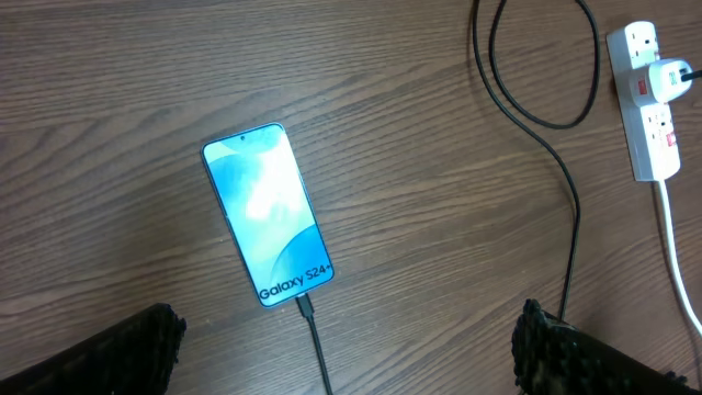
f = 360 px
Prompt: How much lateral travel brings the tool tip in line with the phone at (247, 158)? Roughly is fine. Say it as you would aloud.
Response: Nine centimetres to the left

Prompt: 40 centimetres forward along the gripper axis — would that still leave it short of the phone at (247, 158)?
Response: No

